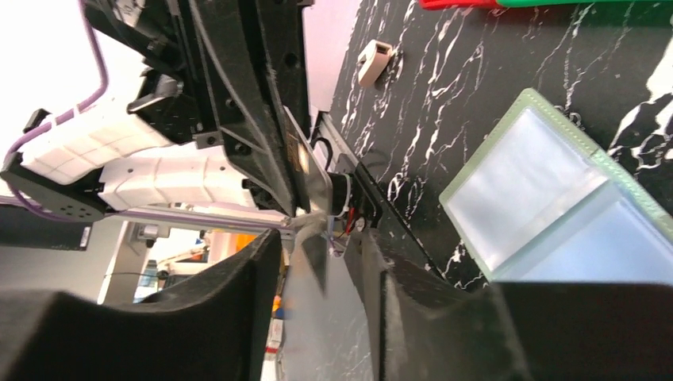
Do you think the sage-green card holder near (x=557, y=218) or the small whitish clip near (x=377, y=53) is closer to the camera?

sage-green card holder

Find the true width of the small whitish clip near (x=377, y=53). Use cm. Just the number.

6.0

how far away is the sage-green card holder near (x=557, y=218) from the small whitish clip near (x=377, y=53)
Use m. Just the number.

0.335

